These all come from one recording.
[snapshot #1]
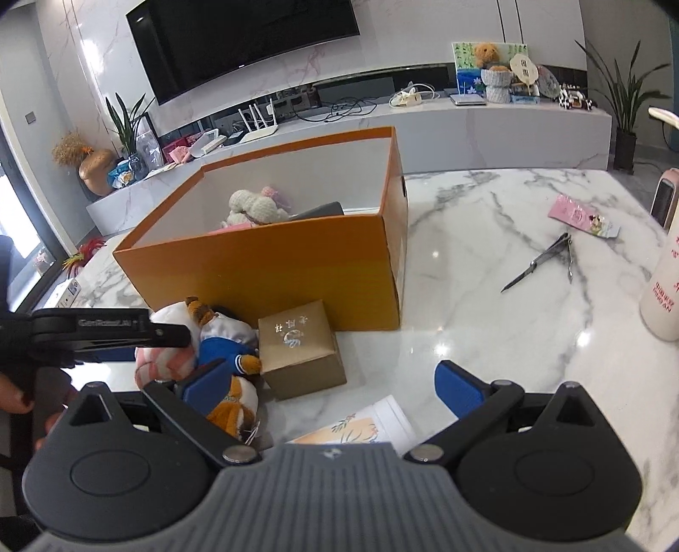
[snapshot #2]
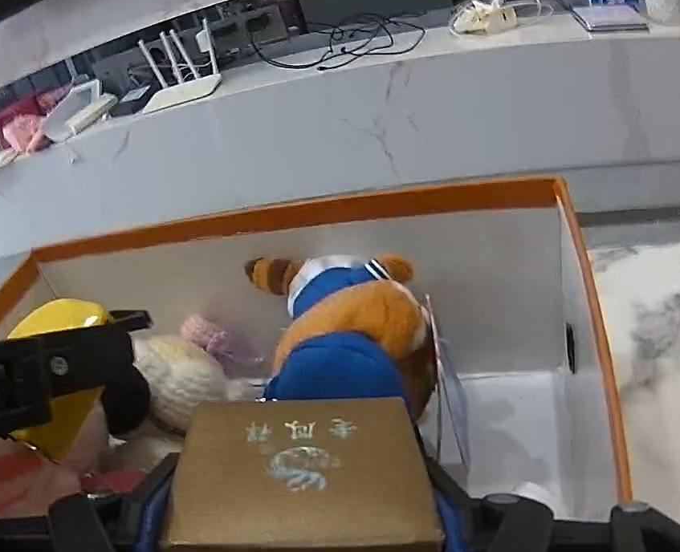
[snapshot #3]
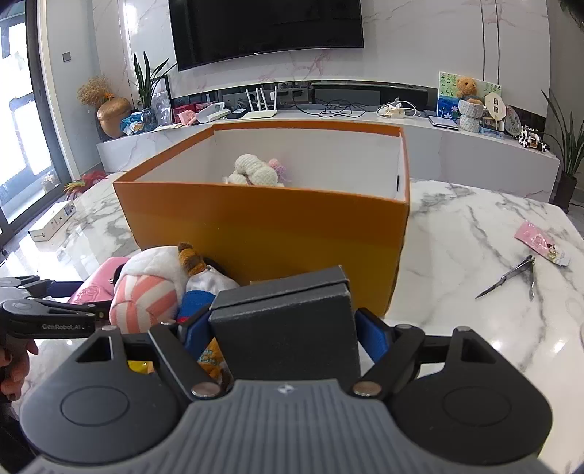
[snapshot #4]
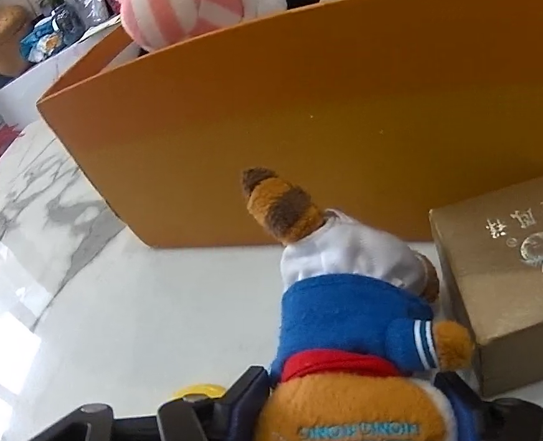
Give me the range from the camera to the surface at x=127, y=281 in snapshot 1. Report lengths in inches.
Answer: approx. 19.0 in
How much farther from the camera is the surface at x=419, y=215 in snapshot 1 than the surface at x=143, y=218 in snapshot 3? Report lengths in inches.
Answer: 4.6 in
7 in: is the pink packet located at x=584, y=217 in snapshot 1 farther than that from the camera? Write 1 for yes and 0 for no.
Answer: 1
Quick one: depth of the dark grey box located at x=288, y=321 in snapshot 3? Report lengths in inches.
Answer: approx. 4.3 in
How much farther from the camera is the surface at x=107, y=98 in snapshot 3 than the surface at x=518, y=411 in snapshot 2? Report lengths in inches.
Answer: 63.1 in
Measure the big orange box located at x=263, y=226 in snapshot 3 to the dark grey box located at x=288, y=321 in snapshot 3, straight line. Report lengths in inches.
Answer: approx. 4.7 in
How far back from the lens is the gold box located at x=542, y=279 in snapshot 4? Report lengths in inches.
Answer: approx. 4.9 in
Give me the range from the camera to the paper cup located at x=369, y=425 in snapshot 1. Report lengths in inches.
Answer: approx. 8.5 in
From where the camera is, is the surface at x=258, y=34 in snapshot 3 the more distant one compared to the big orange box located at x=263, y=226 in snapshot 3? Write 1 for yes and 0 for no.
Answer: 1
